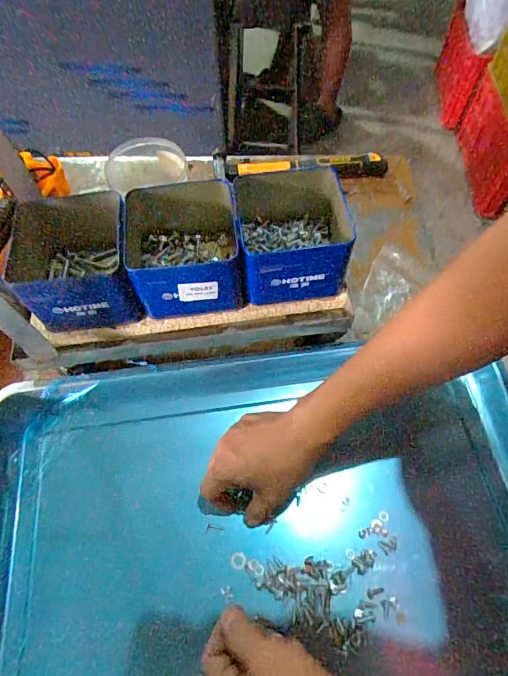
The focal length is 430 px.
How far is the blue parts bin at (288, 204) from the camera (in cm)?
47.2
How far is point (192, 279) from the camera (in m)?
0.434
